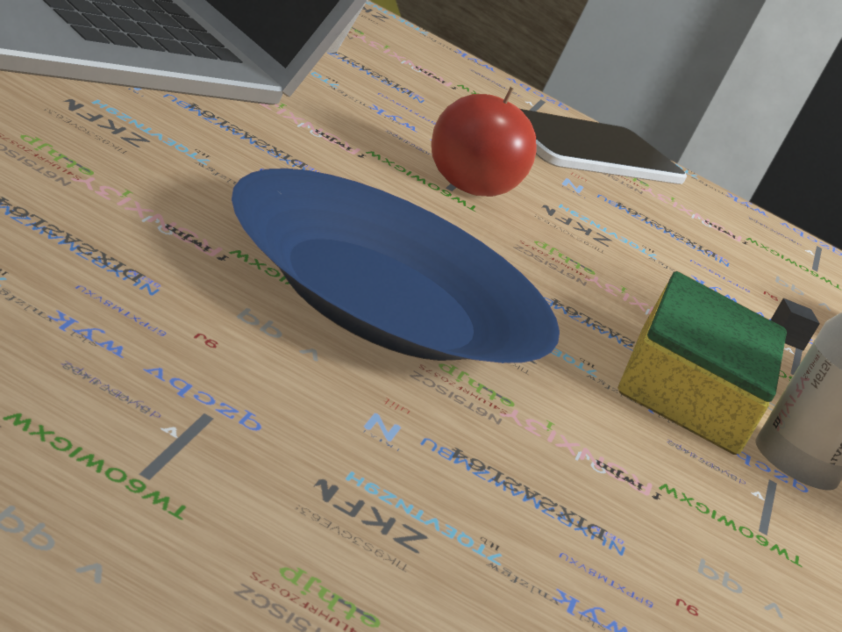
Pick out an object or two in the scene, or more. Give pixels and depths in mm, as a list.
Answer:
- plate (393, 269): 891 mm
- phone (599, 148): 1231 mm

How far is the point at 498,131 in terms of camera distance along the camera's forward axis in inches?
40.24

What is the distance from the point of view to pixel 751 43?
231.1 centimetres

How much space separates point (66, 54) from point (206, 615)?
43.5 cm

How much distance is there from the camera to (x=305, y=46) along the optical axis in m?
1.038

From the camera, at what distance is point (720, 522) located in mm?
810

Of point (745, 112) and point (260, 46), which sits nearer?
point (260, 46)

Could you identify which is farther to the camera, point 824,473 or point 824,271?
point 824,271

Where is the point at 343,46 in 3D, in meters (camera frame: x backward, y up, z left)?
(-1.209, 0.180, 0.052)

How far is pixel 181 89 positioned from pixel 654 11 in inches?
102.63

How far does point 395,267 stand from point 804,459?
22.2cm

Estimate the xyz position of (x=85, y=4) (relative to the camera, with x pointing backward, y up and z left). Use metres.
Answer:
(-1.009, 0.173, 0.187)

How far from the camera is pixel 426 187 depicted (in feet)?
3.389

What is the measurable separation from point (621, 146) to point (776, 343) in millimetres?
354

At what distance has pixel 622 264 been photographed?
1.065m

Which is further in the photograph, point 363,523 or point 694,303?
point 694,303

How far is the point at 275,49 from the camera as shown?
1.048m

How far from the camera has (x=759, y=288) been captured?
1142 mm
